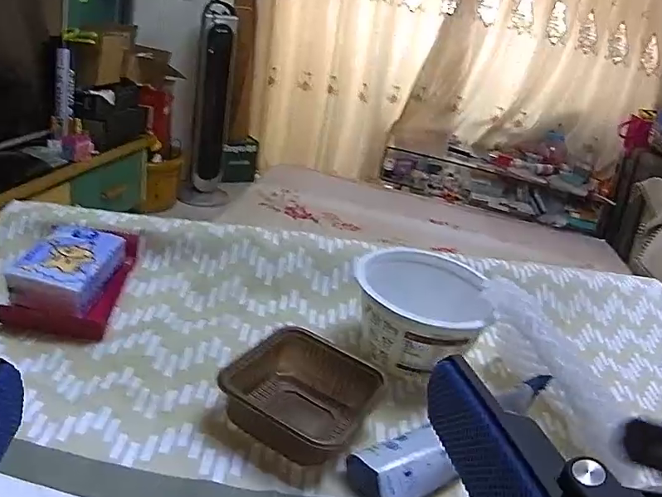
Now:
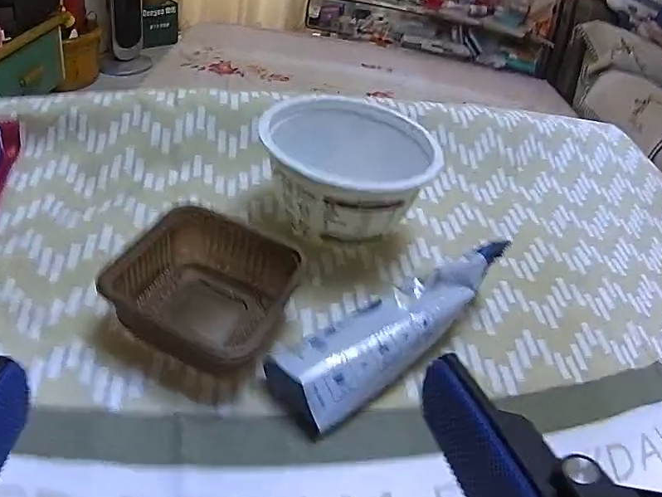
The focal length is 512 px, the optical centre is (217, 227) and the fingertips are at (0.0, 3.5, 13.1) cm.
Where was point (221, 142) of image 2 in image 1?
[316, 281]
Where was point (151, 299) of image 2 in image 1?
[257, 398]
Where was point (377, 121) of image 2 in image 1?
[453, 273]
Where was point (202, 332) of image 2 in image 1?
[299, 425]
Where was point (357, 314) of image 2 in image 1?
[423, 428]
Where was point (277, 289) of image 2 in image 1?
[358, 403]
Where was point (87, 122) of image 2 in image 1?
[201, 248]
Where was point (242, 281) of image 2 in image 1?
[329, 396]
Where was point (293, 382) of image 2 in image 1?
[370, 471]
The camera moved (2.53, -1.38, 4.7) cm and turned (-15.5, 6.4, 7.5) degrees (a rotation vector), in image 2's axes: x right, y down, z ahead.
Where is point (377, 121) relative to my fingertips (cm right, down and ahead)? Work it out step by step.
Same point in image 1: (453, 273)
Lens distortion: too large to triangulate
Depth: about 27.4 cm
Right of the camera: about 9.0 cm
Down from the camera: about -5.9 cm
Offset = (right, down, depth) - fingertips = (9.0, -5.9, 27.4) - (0.0, 3.5, 13.1) = (9.0, -9.4, 14.3) cm
Between the fingers? no
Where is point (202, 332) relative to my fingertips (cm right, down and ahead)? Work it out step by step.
Same point in image 1: (299, 425)
Lens distortion: too large to triangulate
Depth: about 20.2 cm
Right of the camera = (x - centre x) * depth / focal length = (202 - 217) * 20.2 / 512 = -0.6 cm
Down from the camera = (y - centre y) * depth / focal length = (332 - 227) * 20.2 / 512 = 4.1 cm
Offset = (right, down, depth) - fingertips = (-0.6, 4.1, 20.2) - (0.0, 3.5, 13.1) = (-0.6, 0.6, 7.1) cm
Between the fingers? no
